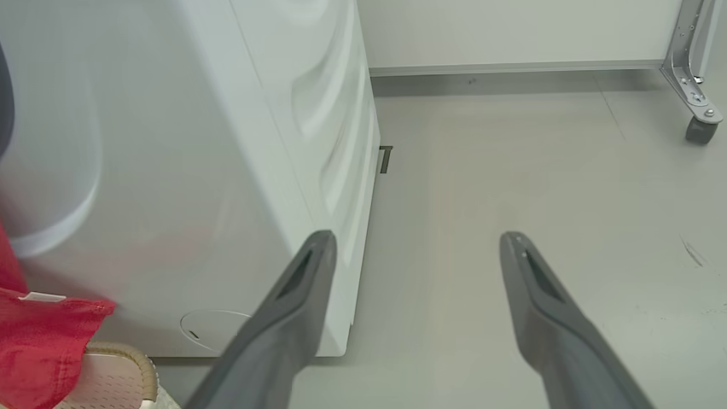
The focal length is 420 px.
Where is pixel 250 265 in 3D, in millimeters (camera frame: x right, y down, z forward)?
(-90, 49, 344)

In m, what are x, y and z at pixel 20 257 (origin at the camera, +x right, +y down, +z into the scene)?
(-0.286, 0.044, 0.366)

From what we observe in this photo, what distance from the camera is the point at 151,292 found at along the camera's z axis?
15.24 inches

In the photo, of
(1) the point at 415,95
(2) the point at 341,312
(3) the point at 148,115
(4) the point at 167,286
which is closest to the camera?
(3) the point at 148,115

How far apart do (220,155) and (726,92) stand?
93.8cm

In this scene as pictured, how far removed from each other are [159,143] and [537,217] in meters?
0.504

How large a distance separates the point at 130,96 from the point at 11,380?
0.972 ft

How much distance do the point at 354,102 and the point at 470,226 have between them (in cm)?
24.0

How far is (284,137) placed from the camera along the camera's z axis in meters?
0.315

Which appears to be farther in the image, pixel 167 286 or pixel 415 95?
pixel 415 95

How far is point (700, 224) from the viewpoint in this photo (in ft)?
1.768

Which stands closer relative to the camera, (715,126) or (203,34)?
(203,34)

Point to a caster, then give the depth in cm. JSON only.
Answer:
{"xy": [699, 131], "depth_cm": 63.6}

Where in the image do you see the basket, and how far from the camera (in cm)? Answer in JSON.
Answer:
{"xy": [142, 376], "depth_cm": 35.4}

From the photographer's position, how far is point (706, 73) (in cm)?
79.4

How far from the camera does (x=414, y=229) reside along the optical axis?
2.018ft

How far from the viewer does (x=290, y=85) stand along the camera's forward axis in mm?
331

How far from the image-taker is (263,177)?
282 millimetres

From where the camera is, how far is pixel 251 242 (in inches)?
12.69
